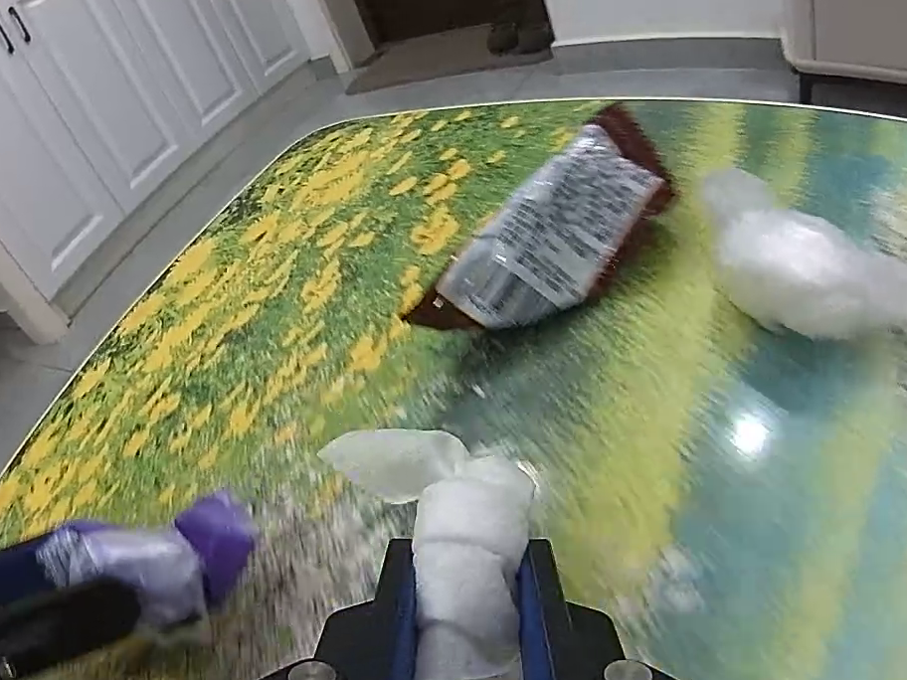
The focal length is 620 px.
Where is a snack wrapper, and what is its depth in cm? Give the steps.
Pixel: (555, 236)
Edges: (505, 204), (596, 295)
Apparent size = √((596 - 505)² + (295 - 204)²) = 129 px
Real size ≈ 4.2 cm
Distance = focal length × real size / apparent size = 620 × 4.2 / 129 = 20.2 cm
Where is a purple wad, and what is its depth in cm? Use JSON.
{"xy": [147, 568], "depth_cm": 13.3}
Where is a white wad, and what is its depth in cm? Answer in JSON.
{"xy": [469, 548], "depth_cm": 11.1}
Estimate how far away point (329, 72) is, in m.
2.186
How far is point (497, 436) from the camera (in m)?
0.176
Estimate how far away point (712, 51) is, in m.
1.247
